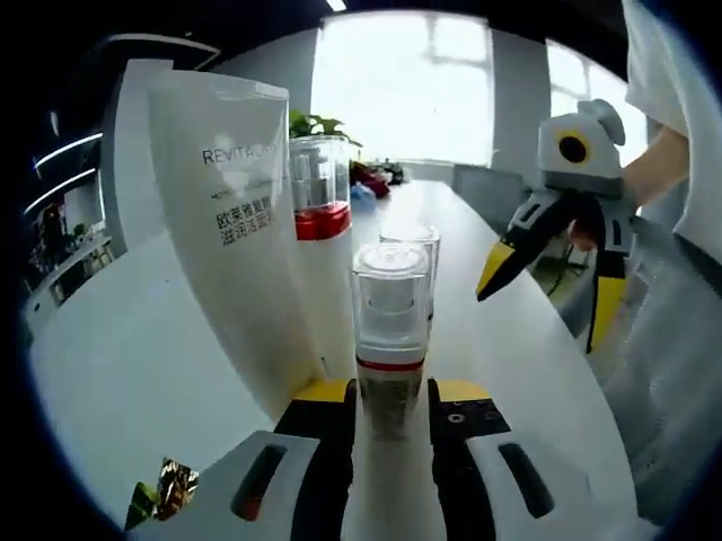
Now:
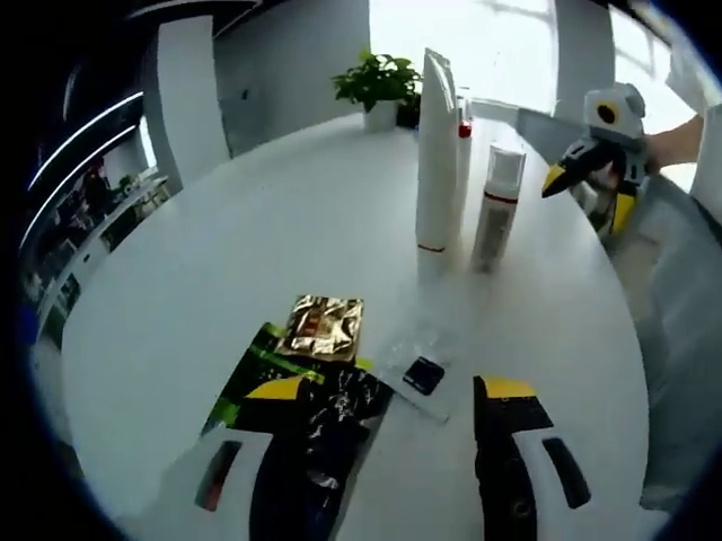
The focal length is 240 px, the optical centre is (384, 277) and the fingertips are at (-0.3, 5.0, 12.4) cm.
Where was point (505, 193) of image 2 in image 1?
[391, 355]
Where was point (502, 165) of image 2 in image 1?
[383, 301]
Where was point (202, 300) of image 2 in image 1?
out of view
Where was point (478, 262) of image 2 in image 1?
[375, 432]
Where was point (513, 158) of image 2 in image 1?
[403, 287]
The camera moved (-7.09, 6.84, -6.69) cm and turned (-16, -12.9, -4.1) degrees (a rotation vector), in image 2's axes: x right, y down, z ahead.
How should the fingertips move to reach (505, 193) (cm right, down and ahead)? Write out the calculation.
Same point in image 1: (391, 355)
Lens distortion: too large to triangulate
Depth ≈ 15.4 cm
Right of the camera ≈ 9.0 cm
Down from the camera ≈ -6.3 cm
Offset = (right, down, depth) - fingertips = (9.0, -6.3, 15.4) - (-0.3, 5.0, 12.4) = (9.3, -11.3, 3.0) cm
Between the fingers? no
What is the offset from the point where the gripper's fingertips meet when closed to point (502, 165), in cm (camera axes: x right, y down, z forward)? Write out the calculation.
Same point in image 1: (383, 301)
Lens distortion: too large to triangulate
Depth ≈ 14.3 cm
Right of the camera ≈ 8.5 cm
Down from the camera ≈ -8.1 cm
Offset = (right, down, depth) - fingertips = (8.5, -8.1, 14.3) - (-0.3, 5.0, 12.4) = (8.8, -13.1, 1.9) cm
Between the fingers? no
